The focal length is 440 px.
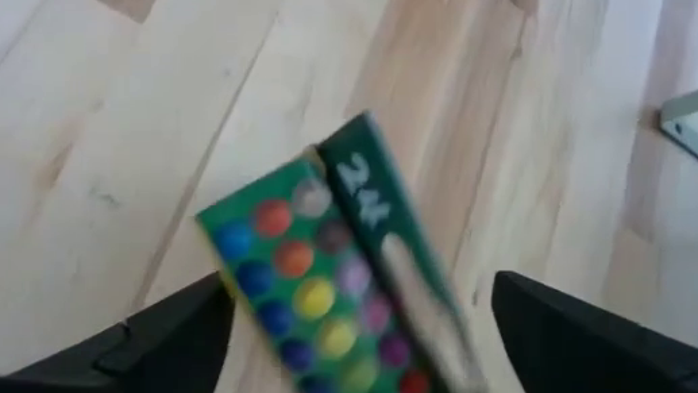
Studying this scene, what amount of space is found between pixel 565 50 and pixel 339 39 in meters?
0.14

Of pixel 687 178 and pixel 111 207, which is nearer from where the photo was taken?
pixel 111 207

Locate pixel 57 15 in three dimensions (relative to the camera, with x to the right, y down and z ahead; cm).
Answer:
(-10.6, -6.6, 15.5)

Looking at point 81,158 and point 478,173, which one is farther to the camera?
point 478,173

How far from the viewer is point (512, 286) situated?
0.320 feet

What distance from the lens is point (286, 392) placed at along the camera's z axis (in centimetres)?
17.0

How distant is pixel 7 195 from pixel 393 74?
0.537 feet

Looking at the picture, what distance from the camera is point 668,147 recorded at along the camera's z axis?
290 mm

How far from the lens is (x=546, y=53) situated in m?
0.26

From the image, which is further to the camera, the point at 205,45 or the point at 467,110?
the point at 467,110

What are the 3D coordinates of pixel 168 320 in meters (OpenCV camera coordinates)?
(-0.032, 0.022, 0.075)

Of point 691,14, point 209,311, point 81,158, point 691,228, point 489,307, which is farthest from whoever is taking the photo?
point 691,14

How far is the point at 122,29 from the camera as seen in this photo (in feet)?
0.54

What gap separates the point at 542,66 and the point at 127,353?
25.5 cm

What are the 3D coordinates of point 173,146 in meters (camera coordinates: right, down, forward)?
(-0.067, -0.019, 0.165)

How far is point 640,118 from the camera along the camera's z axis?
28.2 centimetres

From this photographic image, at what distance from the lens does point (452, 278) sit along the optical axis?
209mm

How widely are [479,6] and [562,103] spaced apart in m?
0.07

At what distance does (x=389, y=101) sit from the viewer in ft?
0.68

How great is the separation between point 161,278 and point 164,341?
9.7cm

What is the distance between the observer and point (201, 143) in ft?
0.56

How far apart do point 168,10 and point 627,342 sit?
0.18 meters

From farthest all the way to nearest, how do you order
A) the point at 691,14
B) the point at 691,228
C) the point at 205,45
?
the point at 691,14
the point at 691,228
the point at 205,45
